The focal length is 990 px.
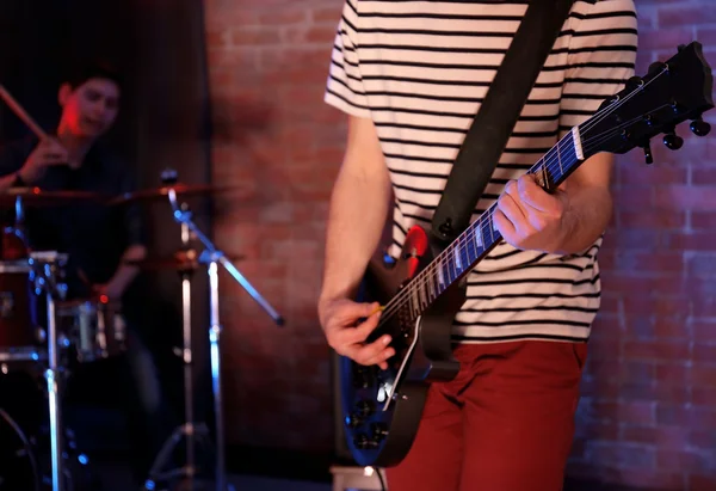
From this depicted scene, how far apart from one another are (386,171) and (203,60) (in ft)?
7.89

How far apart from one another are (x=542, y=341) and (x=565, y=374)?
0.07 meters

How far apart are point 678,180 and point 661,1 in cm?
65

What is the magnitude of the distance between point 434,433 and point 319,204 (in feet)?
8.07

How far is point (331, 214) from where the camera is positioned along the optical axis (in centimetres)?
222

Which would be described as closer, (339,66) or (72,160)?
(339,66)

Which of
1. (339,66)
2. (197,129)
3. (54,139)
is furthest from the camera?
(197,129)

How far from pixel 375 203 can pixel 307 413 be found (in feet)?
7.81

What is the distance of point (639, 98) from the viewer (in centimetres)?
137

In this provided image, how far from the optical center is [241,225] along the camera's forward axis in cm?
441

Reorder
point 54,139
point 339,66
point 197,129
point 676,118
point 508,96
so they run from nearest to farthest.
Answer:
point 676,118 → point 508,96 → point 339,66 → point 54,139 → point 197,129

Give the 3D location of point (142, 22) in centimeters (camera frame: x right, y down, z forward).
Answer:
(-91, -94, 418)

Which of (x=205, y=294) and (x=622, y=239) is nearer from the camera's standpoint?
(x=622, y=239)

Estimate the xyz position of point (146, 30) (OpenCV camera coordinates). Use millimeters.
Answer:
(-898, -911, 4195)

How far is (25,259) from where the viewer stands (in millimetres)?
3232

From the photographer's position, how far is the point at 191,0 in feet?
14.1

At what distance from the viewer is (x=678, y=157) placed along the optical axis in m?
3.58

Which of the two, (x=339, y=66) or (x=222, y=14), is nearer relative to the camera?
(x=339, y=66)

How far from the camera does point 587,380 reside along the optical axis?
379cm

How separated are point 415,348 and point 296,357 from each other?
253 cm

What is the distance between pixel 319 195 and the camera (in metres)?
4.25

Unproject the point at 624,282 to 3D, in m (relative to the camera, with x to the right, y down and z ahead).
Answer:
(1.00, 0.14, 3.71)

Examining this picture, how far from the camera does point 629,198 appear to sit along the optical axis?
3676mm
